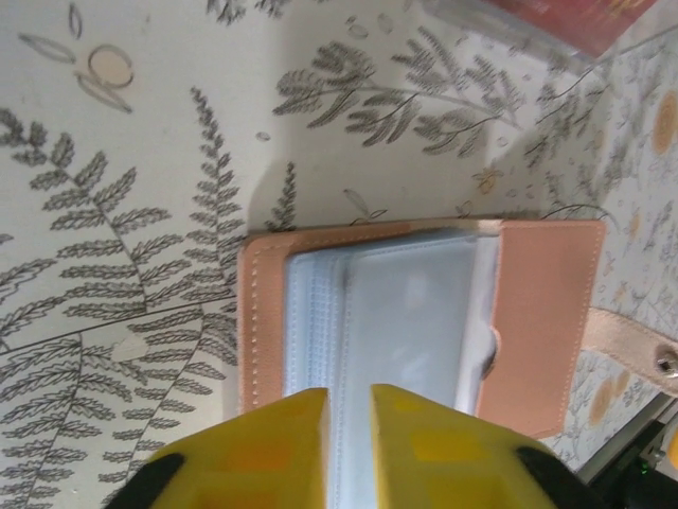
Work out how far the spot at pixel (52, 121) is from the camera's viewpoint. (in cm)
7.4
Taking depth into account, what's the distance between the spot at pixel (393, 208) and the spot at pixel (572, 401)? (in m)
0.226
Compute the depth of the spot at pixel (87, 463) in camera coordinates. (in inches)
3.6
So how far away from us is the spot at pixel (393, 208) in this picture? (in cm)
13.2
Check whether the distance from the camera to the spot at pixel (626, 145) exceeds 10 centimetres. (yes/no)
yes
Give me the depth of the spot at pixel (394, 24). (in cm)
11.6
